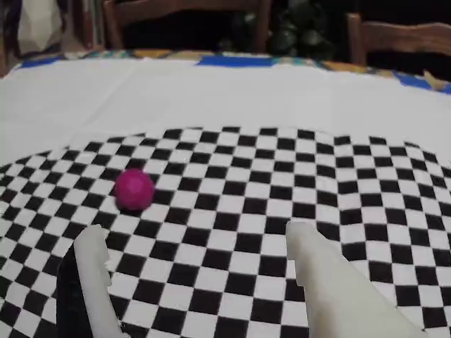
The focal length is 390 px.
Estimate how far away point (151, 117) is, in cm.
43.7
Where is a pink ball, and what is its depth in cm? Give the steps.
Position in the image: (133, 188)
Edge pixels: (133, 168), (133, 212)
Apparent size = 212 − 168 = 44 px
Real size ≈ 3.6 cm
Distance = focal length × real size / apparent size = 390 × 3.6 / 44 = 31.9 cm
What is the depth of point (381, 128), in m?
0.43
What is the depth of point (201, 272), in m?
0.26
